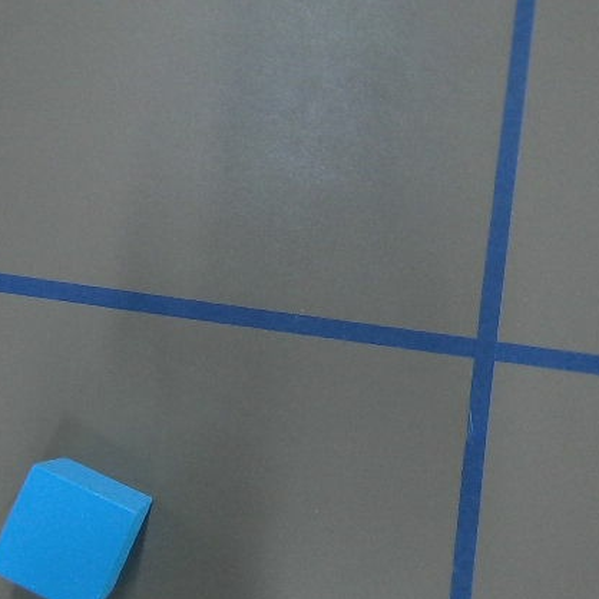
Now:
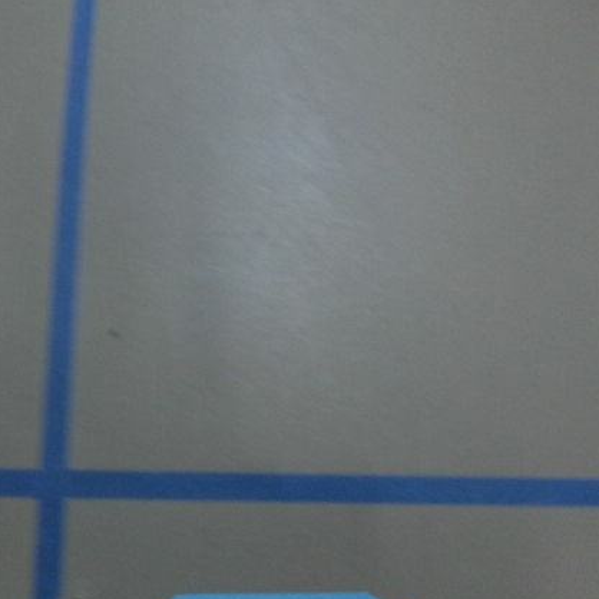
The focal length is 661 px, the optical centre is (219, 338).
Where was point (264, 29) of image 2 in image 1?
out of view
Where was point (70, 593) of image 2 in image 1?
out of view
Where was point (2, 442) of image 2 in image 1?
out of view
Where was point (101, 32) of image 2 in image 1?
out of view
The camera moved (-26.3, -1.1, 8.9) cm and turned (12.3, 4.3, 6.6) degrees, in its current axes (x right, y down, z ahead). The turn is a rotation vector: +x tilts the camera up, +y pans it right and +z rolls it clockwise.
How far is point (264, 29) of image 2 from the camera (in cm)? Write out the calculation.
Same point in image 1: out of view, so can't triangulate
Depth by eye ≈ 31.5 cm
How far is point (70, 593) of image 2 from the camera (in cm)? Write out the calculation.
Same point in image 1: out of view, so can't triangulate
Depth by eye ≈ 23.9 cm
